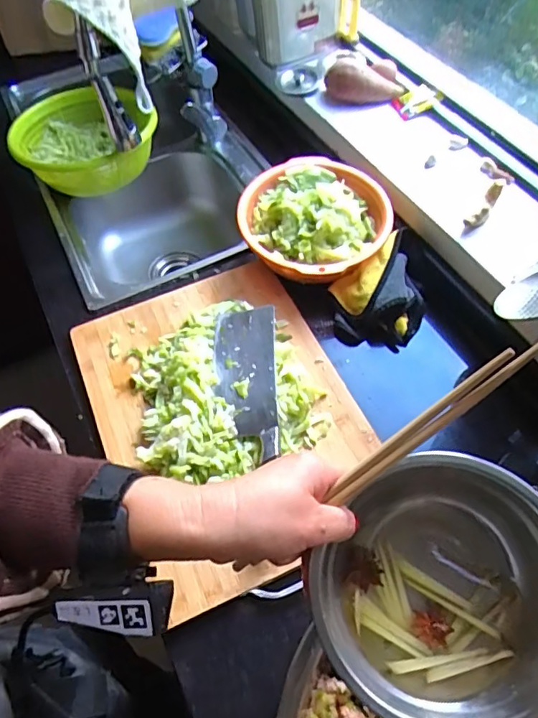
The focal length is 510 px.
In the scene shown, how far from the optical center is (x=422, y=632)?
0.36 metres

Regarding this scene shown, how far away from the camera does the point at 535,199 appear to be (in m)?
0.69

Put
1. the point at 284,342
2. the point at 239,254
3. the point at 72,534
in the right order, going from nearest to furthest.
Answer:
the point at 72,534
the point at 284,342
the point at 239,254

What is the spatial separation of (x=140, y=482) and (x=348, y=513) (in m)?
0.14

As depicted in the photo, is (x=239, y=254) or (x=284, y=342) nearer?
(x=284, y=342)

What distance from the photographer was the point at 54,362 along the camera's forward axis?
58.49 inches

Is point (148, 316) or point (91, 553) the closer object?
point (91, 553)

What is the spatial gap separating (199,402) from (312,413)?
140 millimetres

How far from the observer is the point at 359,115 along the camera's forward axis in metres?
0.83

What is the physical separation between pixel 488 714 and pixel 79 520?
27.9 cm

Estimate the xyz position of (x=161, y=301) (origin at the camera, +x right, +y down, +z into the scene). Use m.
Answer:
(-0.159, -0.084, 0.752)

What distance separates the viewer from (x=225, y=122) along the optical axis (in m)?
0.93

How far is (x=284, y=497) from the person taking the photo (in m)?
0.31

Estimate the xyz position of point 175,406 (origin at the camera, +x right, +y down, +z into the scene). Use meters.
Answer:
(-0.114, 0.058, 0.620)

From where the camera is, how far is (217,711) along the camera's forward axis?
0.49m

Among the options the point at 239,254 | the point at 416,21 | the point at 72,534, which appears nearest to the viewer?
the point at 72,534

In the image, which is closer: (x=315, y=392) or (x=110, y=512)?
(x=110, y=512)

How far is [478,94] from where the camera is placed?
100.3 centimetres

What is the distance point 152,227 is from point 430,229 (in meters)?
0.58

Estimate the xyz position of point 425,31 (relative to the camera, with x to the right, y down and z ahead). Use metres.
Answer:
(0.296, -0.619, 0.964)

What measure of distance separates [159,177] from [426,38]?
1.902 feet

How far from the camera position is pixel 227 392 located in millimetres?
632

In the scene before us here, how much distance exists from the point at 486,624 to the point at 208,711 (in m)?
0.29
